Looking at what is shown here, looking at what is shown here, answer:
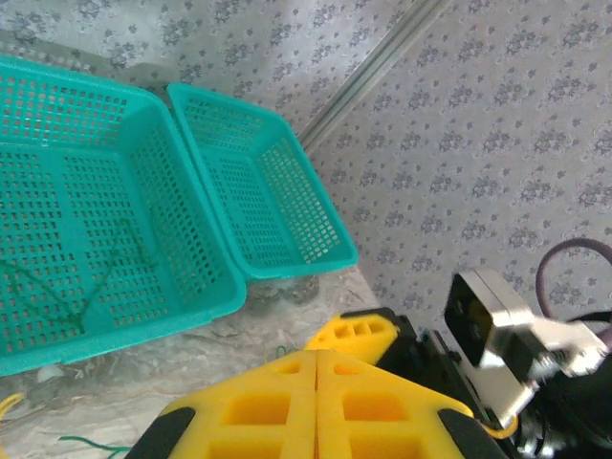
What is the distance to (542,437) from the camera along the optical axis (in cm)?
23.4

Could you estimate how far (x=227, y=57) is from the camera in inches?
25.77

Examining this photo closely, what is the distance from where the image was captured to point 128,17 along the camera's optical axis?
518 millimetres

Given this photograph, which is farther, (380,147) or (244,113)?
(380,147)

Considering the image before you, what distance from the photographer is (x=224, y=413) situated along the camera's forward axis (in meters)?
0.064

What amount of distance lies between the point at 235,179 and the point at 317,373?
2.194 ft

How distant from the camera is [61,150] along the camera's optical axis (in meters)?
0.512

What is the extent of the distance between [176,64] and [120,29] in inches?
4.08

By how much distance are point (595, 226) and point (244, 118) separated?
0.632m

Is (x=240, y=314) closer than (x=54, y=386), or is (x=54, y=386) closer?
(x=54, y=386)

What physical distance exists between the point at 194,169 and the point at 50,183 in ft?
0.595

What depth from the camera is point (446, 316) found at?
228 mm

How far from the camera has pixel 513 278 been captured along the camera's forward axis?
69.4cm

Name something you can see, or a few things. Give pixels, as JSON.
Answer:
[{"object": "green cable", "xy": [76, 317]}]

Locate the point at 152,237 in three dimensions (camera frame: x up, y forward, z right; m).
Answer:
(-0.011, 0.525, -0.222)

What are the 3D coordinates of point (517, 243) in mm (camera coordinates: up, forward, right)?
(-24, 685, 381)

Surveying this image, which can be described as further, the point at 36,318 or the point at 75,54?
the point at 75,54

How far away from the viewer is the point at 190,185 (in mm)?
495
